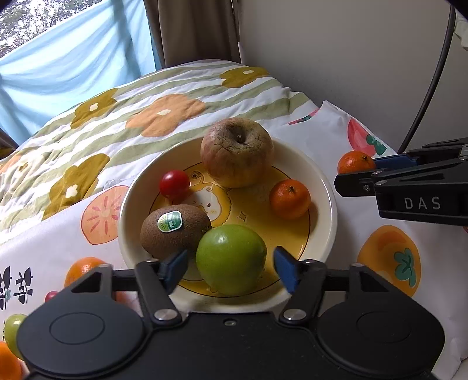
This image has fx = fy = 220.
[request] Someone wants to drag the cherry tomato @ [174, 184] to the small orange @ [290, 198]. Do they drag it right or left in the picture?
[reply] right
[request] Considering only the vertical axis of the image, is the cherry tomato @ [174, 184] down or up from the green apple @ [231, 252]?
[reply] up
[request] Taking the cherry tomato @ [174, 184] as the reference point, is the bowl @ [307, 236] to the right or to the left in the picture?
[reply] right
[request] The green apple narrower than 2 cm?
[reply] no
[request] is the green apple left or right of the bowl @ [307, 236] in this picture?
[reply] left
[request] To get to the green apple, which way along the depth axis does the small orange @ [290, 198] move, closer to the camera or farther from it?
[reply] closer
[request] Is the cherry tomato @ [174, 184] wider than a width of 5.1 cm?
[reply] no
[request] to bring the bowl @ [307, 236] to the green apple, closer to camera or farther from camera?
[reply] closer
